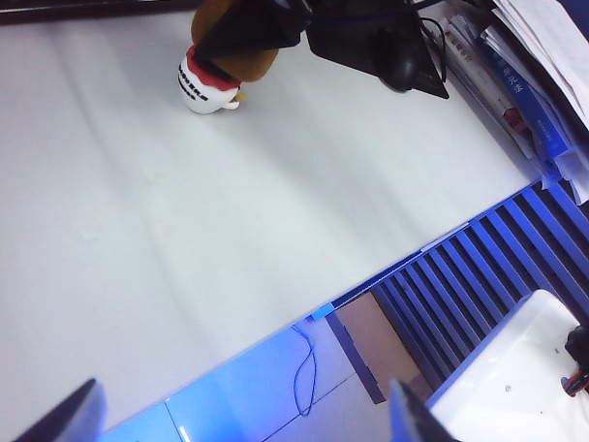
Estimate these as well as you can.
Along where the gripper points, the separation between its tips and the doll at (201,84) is 308 millimeters.
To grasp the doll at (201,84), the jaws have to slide left.
